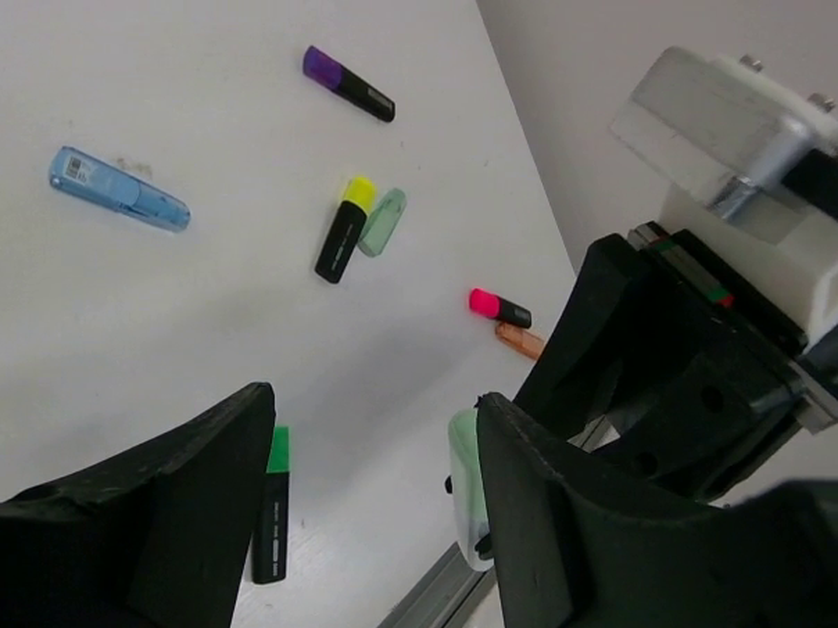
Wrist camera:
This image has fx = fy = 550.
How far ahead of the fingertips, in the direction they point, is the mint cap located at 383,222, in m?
Roughly 0.318 m ahead of the tips.
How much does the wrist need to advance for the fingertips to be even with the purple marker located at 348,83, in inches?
16.4 in more.
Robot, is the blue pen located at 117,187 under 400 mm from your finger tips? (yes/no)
Yes.
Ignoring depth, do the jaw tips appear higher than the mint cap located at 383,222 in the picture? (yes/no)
No.
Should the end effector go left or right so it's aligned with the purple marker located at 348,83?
For the purple marker located at 348,83, it's left.
